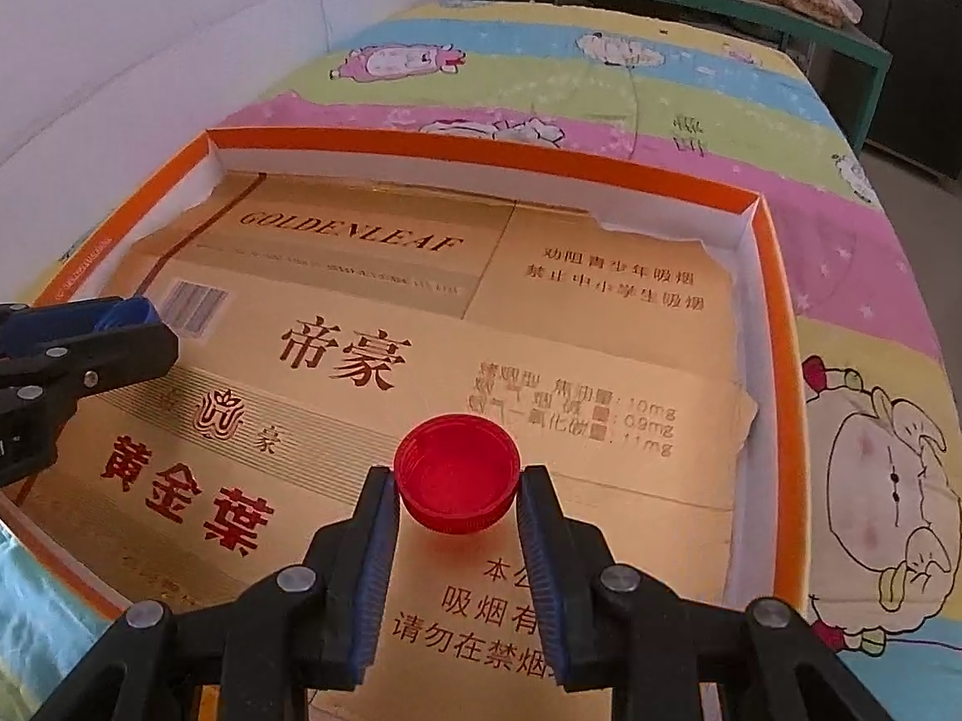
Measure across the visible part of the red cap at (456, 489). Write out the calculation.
True span ≈ 3.0 cm
Endpoints: (456, 414), (456, 533)
Apparent span = 533 − 414 = 119 px
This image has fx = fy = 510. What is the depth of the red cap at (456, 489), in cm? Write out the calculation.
Depth = focal length × true span / apparent span = 510 × 3.0 / 119 = 12.9 cm
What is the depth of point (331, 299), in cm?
19.6
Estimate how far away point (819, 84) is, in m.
1.59
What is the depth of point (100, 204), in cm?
27.3
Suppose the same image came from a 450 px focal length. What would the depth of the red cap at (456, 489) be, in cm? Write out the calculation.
Depth = focal length × true span / apparent span = 450 × 3.0 / 119 = 11.3 cm
